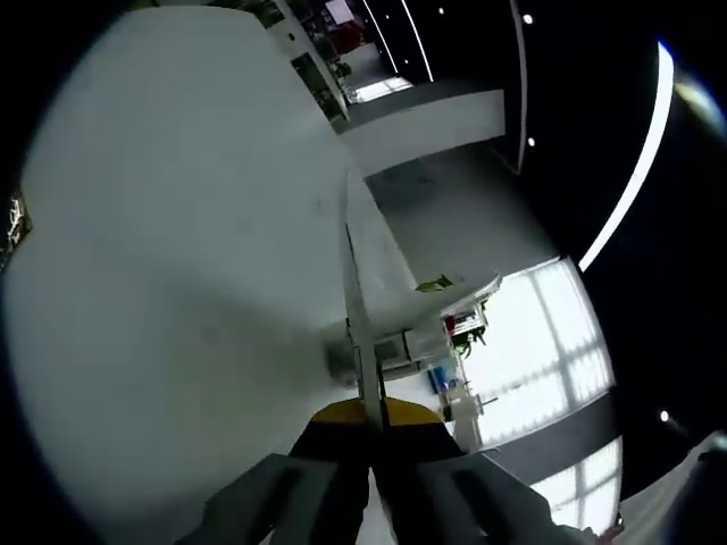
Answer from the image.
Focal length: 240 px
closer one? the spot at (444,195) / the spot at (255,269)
the spot at (255,269)
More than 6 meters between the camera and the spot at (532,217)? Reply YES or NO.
NO
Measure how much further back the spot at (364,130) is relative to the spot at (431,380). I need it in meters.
1.25 meters
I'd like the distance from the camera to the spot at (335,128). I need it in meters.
2.17 meters
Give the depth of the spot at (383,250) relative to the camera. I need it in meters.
0.80 meters
